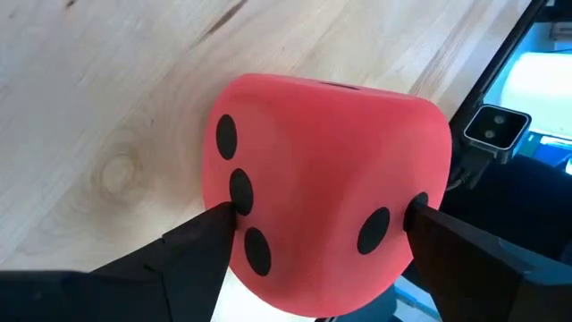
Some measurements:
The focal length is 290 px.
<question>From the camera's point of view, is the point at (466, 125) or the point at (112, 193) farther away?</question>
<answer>the point at (466, 125)</answer>
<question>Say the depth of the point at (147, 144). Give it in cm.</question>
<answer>about 11.6 cm</answer>
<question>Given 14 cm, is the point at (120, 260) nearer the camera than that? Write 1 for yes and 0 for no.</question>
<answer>1</answer>
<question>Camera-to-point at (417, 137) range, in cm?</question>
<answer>about 9.1 cm</answer>
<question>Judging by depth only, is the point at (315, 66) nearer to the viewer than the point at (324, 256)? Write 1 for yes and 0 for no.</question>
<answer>0</answer>
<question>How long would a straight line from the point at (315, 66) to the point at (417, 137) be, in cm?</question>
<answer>about 8.1 cm</answer>
